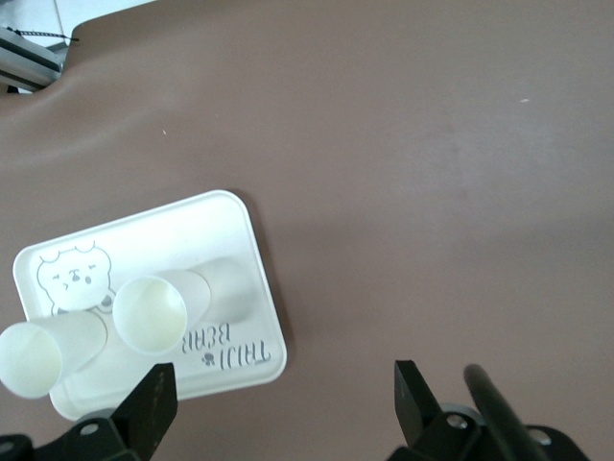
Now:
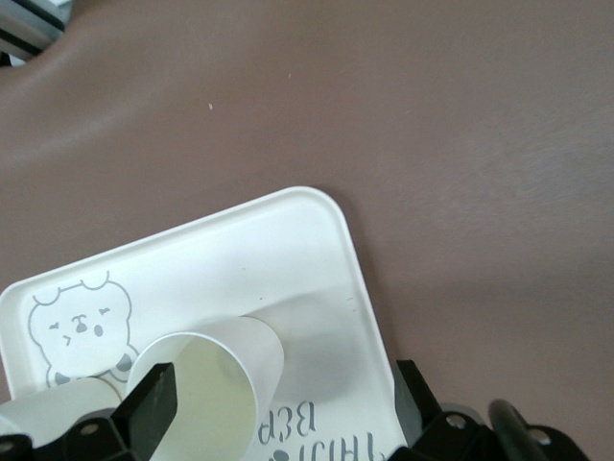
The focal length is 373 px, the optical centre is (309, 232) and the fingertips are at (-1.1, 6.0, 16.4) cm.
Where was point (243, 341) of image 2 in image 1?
[184, 285]
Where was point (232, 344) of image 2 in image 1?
[177, 286]
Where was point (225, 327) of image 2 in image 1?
[173, 276]
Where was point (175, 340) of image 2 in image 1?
[140, 283]
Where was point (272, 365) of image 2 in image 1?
[203, 299]
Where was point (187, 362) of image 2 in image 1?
[147, 296]
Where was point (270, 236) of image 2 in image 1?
[202, 220]
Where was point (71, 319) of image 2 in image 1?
[68, 272]
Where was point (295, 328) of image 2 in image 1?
[217, 277]
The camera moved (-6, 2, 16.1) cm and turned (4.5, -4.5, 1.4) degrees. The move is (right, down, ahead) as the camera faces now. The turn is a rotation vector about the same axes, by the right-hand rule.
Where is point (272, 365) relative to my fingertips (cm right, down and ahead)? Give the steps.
Match in image 1: (203, 299)
Lens distortion: small, but the point shifts too little to triangulate reliably
Estimated depth: about 23.7 cm
Right of the camera = (x - centre x) * depth / focal length = (272 - 309) * 23.7 / 373 = -2.4 cm
Down from the camera = (y - centre y) * depth / focal length = (365 - 232) * 23.7 / 373 = 8.5 cm
From the fingertips = (right, down, depth) - fingertips = (-2.4, 8.5, 23.7) - (-1.1, 6.0, 16.4) = (-1.3, 2.5, 7.3) cm
Is that point where the fingertips would close? no
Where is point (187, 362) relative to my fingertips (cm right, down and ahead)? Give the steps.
Match in image 1: (147, 296)
Lens distortion: small
Without the rotation = (147, 296) rotated by (-4.5, 4.5, -1.4) degrees = (180, 328)
Shift in y = 328 - 362 = -34 px
Pixels from centre = 328 - 232 = 96 px
Depth = (focal length * move down - pixels from centre * move ahead) / shift = (373 * 2 - 96 * 16.1) / (-34) = (746 - 1545.6) / (-34) = -799.6 / (-34) = 23.5 cm
Right of the camera = (x - centre x) * depth / focal length = (187 - 309) * 23.5 / 373 = -7.7 cm
Down from the camera = (y - centre y) * depth / focal length = (362 - 232) * 23.5 / 373 = 8.2 cm
From the fingertips = (right, down, depth) - fingertips = (-7.7, 8.2, 23.5) - (-1.1, 6.0, 16.4) = (-6.6, 2.2, 7.1) cm
Is that point where the fingertips would close? no
